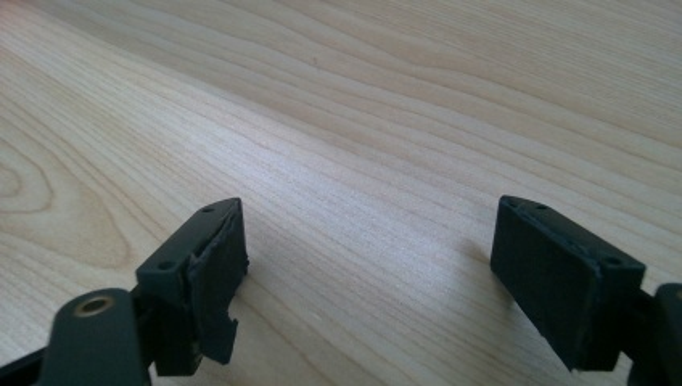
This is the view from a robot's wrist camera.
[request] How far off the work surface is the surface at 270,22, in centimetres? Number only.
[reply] 0.0
